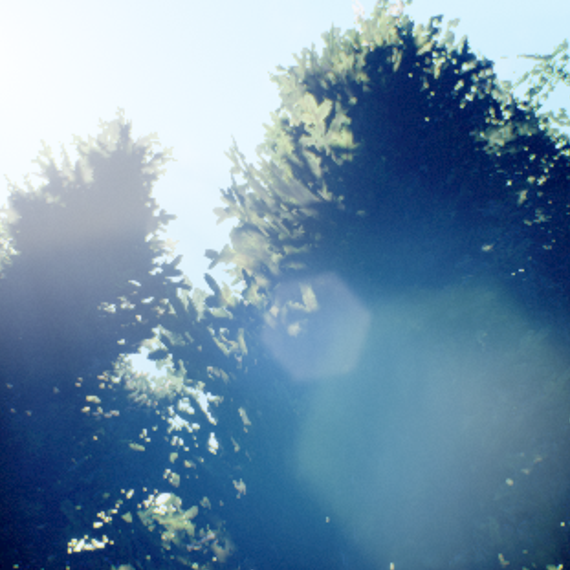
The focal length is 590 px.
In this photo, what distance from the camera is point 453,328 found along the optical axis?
712 cm

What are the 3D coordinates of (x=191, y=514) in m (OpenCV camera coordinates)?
(-1.30, 3.14, 8.12)

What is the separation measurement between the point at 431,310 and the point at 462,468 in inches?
77.4

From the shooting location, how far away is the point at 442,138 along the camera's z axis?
915cm

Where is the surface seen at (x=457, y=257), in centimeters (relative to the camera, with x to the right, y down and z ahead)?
(267, -46, 940)

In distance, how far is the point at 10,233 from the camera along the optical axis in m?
9.66

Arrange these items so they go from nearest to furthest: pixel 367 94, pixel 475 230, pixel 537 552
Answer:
pixel 537 552
pixel 475 230
pixel 367 94

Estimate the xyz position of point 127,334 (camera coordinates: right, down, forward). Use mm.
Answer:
(-2717, 825, 9918)

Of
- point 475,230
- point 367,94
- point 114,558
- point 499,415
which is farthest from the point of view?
point 499,415

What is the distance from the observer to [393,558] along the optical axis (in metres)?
7.62

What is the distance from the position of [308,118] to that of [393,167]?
163 centimetres

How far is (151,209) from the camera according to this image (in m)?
10.7

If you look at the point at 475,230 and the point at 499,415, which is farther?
the point at 499,415

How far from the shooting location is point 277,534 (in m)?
6.70

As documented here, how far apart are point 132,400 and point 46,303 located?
26.1 m

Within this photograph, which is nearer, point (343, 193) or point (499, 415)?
point (343, 193)

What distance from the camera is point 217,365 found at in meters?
7.88

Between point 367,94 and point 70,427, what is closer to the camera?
point 70,427

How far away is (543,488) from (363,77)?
514 inches

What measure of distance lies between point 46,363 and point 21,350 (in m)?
1.16

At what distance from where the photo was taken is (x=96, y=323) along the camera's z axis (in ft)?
30.2

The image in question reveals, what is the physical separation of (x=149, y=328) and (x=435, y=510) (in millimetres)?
5297

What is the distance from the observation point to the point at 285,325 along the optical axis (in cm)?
790
